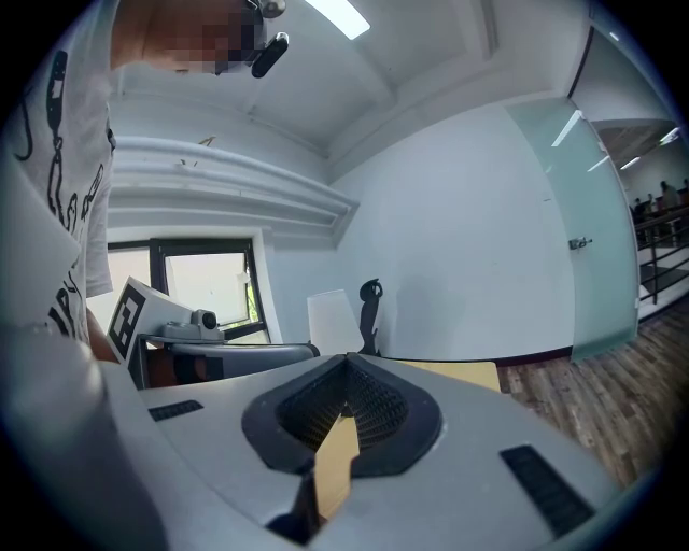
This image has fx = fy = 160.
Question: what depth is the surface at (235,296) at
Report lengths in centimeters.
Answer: I'd say 152.4 cm.

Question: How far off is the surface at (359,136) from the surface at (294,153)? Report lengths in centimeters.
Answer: About 92.3 cm, straight-line.

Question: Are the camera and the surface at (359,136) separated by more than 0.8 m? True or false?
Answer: True

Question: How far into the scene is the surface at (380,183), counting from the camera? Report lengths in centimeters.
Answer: Around 172.3 cm.

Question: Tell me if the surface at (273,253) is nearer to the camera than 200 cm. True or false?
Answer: True

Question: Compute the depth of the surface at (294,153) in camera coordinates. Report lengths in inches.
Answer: About 73.8 in.

